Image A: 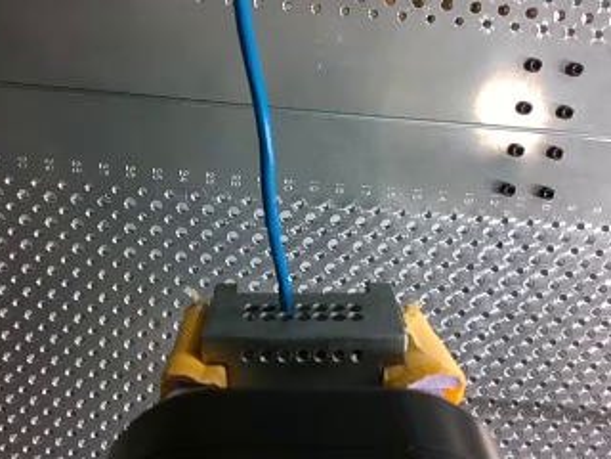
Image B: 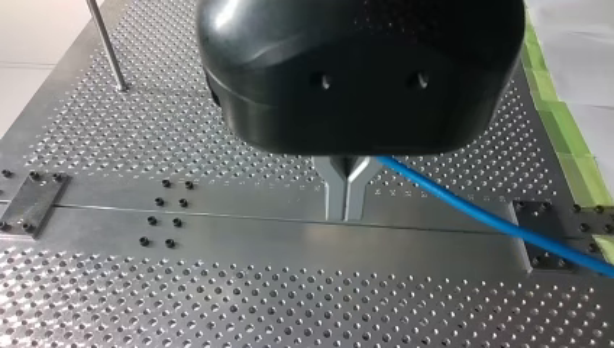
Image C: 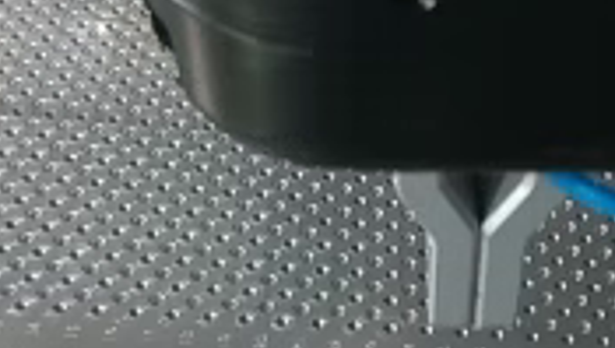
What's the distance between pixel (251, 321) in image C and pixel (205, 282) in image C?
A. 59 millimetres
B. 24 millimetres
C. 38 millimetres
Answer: C
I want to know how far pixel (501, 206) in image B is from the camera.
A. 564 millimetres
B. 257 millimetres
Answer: A
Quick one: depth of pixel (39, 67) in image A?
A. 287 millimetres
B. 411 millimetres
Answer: B
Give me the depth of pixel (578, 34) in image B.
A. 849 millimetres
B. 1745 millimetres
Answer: A
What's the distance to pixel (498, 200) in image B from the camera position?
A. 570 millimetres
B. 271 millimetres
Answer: A
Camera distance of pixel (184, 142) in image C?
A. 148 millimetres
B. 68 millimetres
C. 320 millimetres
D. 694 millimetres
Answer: D
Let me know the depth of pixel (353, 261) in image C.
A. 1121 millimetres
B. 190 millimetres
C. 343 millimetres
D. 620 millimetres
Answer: D
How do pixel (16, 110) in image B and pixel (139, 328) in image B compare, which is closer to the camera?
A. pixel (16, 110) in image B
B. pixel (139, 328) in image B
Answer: B
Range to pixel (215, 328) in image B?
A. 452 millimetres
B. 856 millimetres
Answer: A
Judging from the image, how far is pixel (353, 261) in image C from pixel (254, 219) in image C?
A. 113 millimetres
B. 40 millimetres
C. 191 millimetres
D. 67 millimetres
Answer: D
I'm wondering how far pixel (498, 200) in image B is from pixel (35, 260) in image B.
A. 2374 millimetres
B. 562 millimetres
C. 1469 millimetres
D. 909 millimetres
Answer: B
